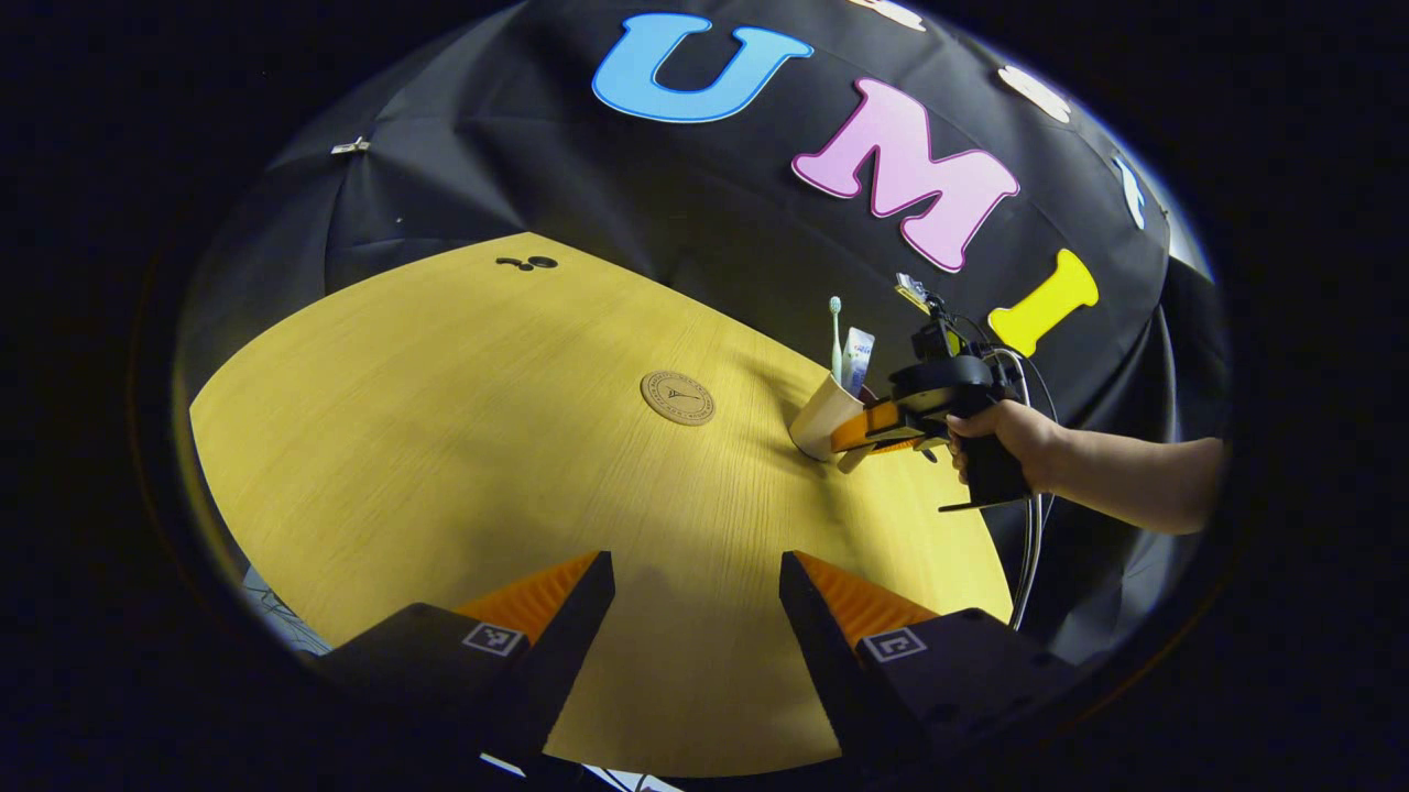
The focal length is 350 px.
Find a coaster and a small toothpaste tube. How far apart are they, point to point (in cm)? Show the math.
Coaster: at (677, 397), depth ≈ 39.2 cm
Small toothpaste tube: at (859, 339), depth ≈ 40.5 cm
Difference across the image ≈ 24.0 cm
Depth difference = 40.5 - 39.2 = 1.3 cm
Distance = √(difference across the image² + depth difference²) = √(24.0² + 1.3²) = 24.0 cm
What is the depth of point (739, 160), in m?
0.423
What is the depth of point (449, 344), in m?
0.286
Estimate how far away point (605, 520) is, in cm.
23.7
